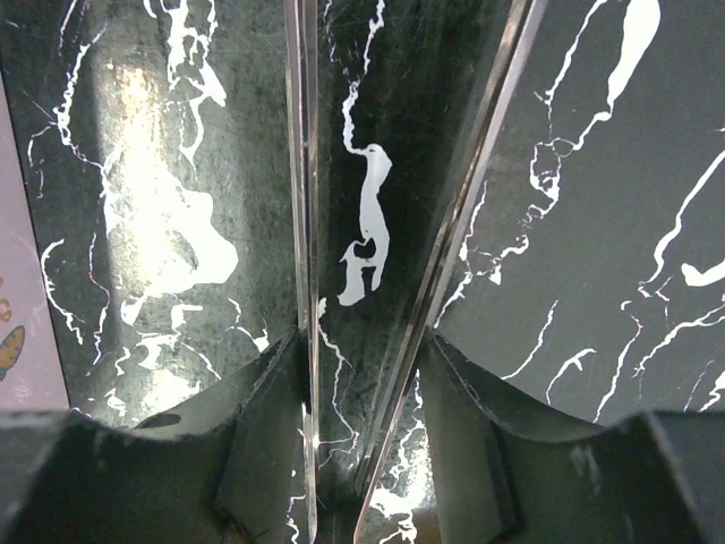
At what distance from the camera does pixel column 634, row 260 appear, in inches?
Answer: roughly 5.4 inches
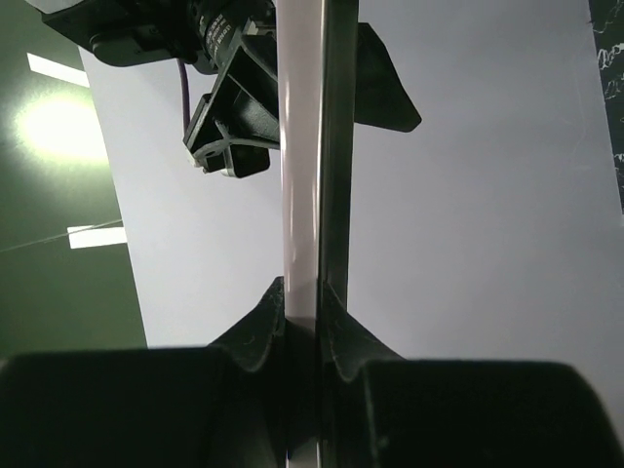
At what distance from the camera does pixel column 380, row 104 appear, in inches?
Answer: roughly 10.1 inches
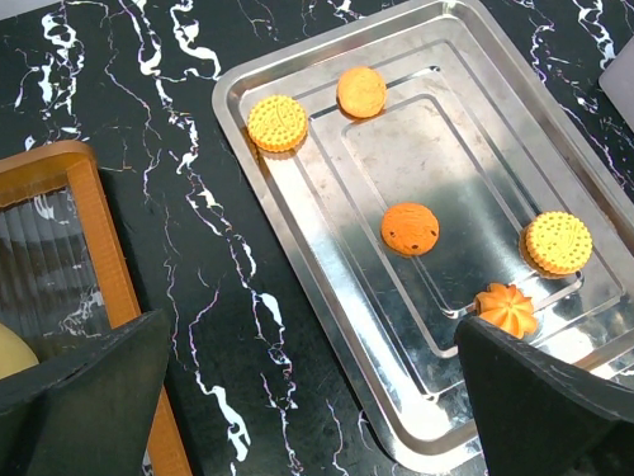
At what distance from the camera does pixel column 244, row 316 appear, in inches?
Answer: roughly 14.0 inches
